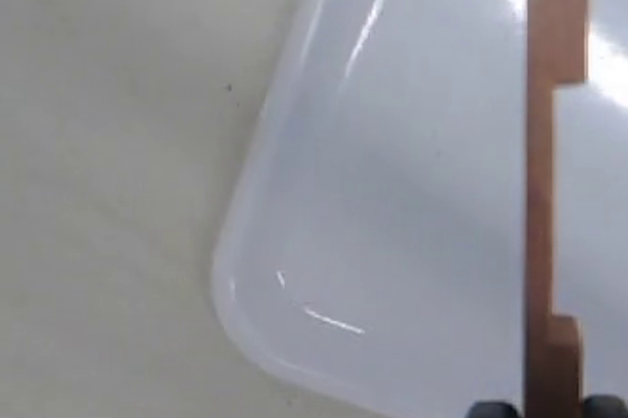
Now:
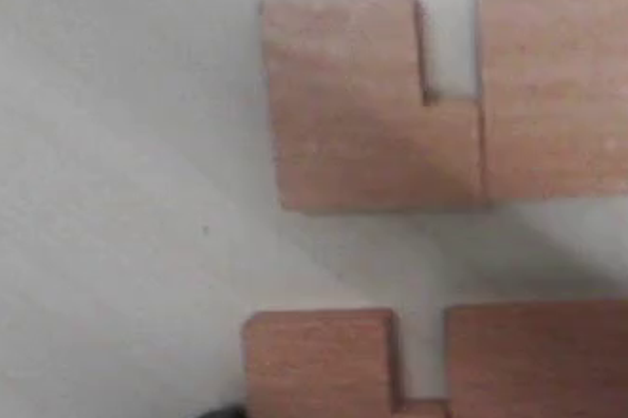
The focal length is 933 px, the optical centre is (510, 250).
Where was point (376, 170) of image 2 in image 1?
out of view
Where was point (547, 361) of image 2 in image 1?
out of view
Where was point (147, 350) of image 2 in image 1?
out of view
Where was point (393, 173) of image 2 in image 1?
out of view
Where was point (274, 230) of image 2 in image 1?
out of view
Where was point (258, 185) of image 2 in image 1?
out of view
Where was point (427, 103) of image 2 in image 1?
out of view
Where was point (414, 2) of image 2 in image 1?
out of view
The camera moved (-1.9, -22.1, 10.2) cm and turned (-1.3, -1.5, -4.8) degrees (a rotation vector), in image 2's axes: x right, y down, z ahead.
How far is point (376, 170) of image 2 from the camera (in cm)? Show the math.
In image 1: out of view, so can't triangulate
Depth by eye ≈ 11.1 cm
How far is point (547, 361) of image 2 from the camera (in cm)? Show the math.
In image 1: out of view, so can't triangulate
Depth by eye ≈ 11.6 cm
